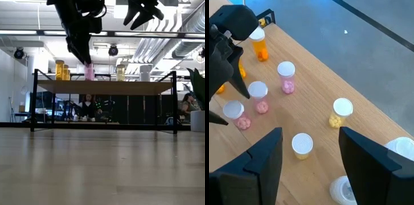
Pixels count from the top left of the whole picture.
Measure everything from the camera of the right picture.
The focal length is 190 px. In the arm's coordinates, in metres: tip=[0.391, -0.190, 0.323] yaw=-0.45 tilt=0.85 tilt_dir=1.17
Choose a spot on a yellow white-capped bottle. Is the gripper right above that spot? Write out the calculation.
Yellow white-capped bottle: pixel (302, 144)
Going straight down, the gripper lands at: (310, 174)
Gap right in the image ≈ -0.011 m
Gap up in the image ≈ 0.027 m
Image right, in the arm's axes = (cos(yaw), sin(yaw)) = (cos(-0.45), sin(-0.45)) = (0.900, -0.435)
Image up, in the arm's axes = (-sin(yaw), cos(yaw)) = (0.435, 0.900)
Move = gap right × image right + gap up × image up = -0.011 × (0.900, -0.435) + 0.027 × (0.435, 0.900) = (0.002, 0.029) m
Goal = tip + move = (0.391, -0.190) + (0.002, 0.029) = (0.393, -0.161) m
Distance to move = √(0.002² + 0.029²) = 0.029 m
Lined up (within 0.02 m)? 0.029 ≥ 0.02, so no
